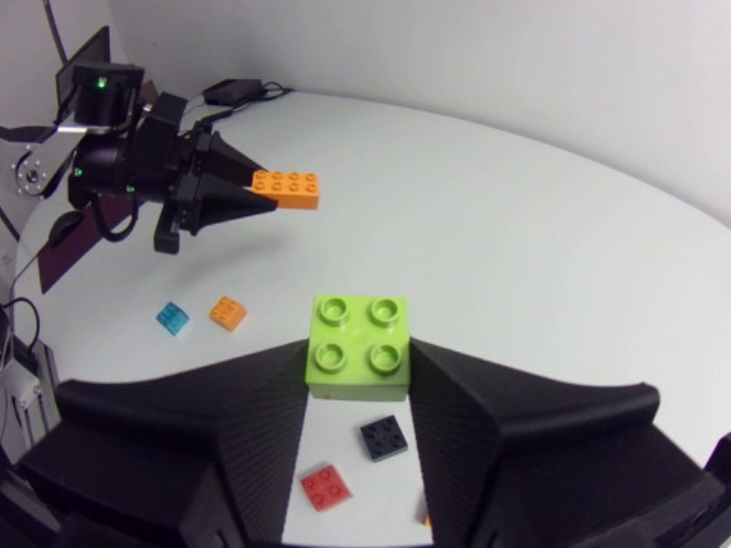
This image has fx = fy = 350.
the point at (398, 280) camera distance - 40.0 centimeters
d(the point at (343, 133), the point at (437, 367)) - 68.5 centimeters
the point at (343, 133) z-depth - 68.1 centimeters
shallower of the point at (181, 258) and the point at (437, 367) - the point at (437, 367)
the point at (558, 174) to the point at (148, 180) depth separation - 25.4 centimeters
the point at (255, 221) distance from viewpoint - 51.6 centimeters
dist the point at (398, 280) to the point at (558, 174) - 34.7 centimeters
